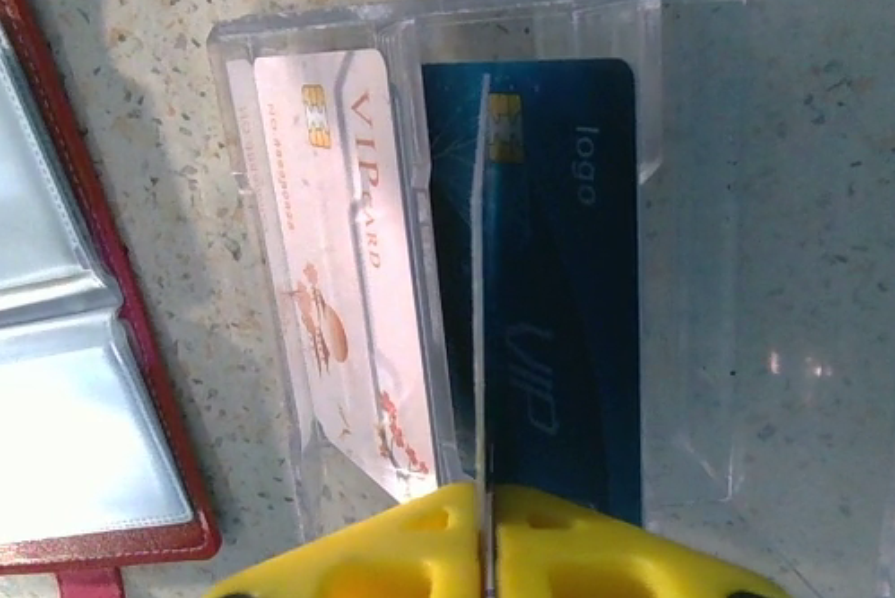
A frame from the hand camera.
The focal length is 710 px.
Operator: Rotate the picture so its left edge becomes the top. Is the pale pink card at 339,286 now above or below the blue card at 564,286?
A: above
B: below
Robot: A
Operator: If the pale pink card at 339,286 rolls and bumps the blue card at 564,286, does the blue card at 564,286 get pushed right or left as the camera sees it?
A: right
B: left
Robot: A
